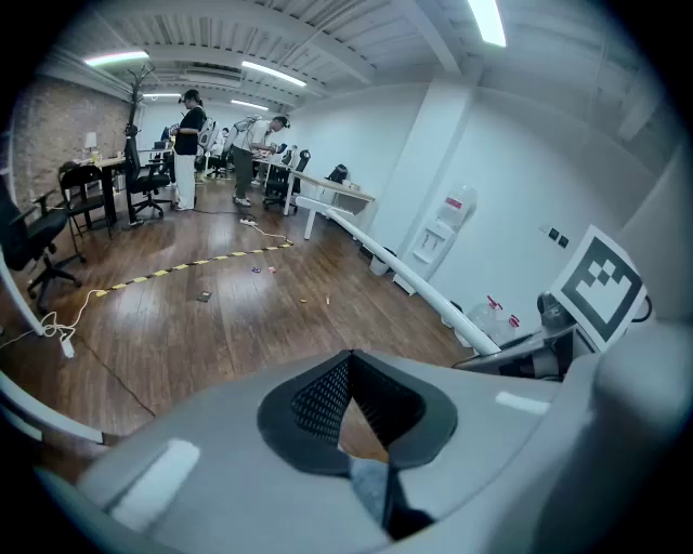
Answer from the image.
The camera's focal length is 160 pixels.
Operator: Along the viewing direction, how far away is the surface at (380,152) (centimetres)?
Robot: around 213 cm
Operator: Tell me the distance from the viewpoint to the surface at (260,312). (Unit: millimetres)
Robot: around 990 mm
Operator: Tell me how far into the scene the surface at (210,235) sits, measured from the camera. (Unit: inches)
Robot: around 57 in
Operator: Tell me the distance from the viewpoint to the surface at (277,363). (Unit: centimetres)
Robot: around 77 cm
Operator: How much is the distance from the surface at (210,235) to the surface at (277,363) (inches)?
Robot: around 61 in
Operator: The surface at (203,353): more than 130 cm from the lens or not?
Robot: no
